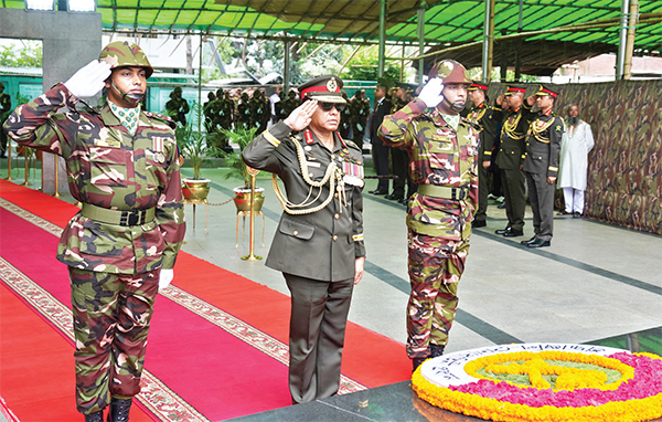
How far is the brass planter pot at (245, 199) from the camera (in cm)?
645.7
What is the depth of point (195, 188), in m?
6.79
